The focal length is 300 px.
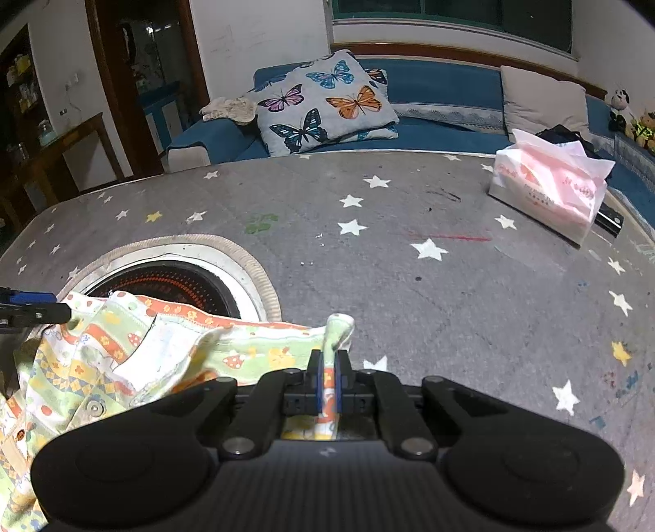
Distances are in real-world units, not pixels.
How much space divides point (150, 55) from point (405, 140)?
3.484m

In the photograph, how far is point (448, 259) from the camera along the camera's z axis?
0.233 m

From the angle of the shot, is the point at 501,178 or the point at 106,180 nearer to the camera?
the point at 501,178

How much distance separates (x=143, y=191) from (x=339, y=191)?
322mm

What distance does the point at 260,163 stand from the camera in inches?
15.93

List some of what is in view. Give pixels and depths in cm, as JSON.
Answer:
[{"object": "grey star-print cover", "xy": [409, 266], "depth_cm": 23.1}, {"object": "pink tissue pack", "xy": [549, 192], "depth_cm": 22.9}, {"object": "butterfly pillow", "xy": [328, 102], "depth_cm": 119.2}, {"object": "garment", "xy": [246, 348], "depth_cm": 17.0}]

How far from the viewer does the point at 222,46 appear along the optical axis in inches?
53.34

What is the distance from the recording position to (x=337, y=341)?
0.164 m

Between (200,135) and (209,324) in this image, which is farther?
(200,135)

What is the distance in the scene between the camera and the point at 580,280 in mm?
199

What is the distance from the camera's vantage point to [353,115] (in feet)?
3.947

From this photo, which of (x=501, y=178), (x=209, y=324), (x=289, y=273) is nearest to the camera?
(x=209, y=324)

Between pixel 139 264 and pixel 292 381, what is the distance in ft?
0.869

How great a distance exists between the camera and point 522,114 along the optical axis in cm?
120.9

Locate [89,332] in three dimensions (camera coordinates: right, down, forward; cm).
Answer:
(-18.9, 3.9, 18.4)

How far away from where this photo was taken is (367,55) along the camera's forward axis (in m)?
1.465

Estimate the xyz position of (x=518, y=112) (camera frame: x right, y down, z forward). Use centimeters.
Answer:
(103.9, -92.2, 121.6)

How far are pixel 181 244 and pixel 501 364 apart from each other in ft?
0.990
